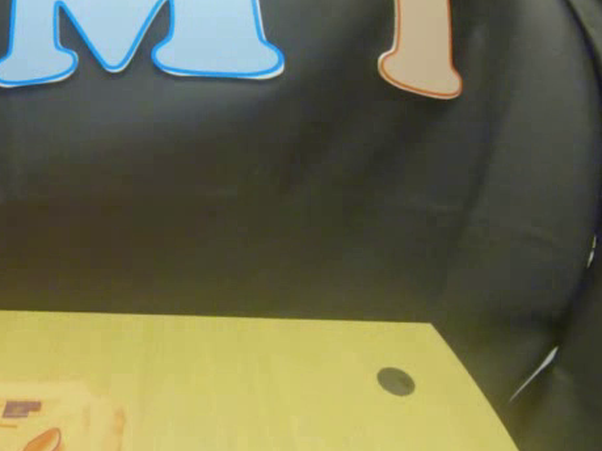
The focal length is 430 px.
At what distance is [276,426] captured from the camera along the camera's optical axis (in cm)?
41.6

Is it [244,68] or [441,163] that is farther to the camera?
[441,163]

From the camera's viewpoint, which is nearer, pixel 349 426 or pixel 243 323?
pixel 349 426

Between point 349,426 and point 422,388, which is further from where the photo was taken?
point 422,388

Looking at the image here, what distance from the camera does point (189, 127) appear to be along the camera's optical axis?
1.792 ft

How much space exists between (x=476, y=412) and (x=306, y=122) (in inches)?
19.83

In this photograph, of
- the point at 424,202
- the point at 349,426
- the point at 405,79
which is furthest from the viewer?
the point at 424,202

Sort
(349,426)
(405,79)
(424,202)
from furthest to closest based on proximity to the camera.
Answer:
(424,202), (405,79), (349,426)

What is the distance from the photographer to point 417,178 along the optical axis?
25.83 inches

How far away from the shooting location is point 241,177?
58.2 centimetres

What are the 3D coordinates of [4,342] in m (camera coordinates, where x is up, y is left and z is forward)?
(-0.172, 0.403, 0.448)

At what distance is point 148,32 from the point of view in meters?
0.503

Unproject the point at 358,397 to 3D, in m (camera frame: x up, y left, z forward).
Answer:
(-0.236, -0.087, 0.495)

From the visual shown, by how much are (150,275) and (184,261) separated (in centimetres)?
5.6

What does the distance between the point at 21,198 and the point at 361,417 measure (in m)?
0.562

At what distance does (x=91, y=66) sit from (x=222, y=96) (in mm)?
181

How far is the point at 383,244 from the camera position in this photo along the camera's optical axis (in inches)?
26.44

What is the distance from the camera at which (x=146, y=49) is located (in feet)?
1.661

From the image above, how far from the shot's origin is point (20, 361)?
421mm

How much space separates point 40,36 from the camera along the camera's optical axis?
1.511ft

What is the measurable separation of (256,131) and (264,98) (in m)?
0.055

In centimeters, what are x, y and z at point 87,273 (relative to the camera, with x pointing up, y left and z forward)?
(-7.2, 30.8, 54.9)

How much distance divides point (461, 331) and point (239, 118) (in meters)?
0.591
